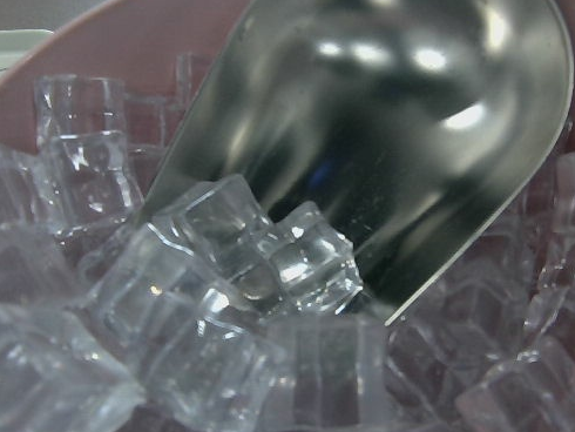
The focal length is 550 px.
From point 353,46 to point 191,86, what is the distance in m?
0.067

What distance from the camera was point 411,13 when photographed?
17.3cm

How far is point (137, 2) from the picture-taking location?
19.9cm

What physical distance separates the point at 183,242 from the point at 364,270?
0.183ft

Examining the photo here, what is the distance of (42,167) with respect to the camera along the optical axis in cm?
16.8

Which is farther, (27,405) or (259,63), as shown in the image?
(259,63)

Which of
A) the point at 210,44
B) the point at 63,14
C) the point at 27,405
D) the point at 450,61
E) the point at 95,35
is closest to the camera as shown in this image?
the point at 27,405

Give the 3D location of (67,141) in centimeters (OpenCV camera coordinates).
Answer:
(-6.9, -2.3, 17.6)

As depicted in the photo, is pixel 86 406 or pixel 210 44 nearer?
pixel 86 406

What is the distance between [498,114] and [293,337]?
101 mm

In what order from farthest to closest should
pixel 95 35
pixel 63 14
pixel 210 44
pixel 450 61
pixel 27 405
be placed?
pixel 63 14, pixel 210 44, pixel 95 35, pixel 450 61, pixel 27 405

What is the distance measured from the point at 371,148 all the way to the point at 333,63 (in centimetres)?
3.0

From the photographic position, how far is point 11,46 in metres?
0.357

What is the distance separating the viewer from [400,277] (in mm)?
153

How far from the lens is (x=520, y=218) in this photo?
6.43 inches

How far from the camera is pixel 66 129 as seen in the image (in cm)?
17.8

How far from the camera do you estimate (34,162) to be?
0.166 meters

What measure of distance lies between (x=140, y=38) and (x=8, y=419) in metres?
0.150

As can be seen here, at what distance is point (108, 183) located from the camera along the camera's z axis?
0.175 metres

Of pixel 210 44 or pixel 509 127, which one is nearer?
pixel 509 127

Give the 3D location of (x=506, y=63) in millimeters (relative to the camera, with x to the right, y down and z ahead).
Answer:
(67, -47, 165)

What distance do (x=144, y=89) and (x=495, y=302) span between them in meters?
0.144

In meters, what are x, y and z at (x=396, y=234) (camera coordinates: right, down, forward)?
(0.033, 0.006, 0.165)
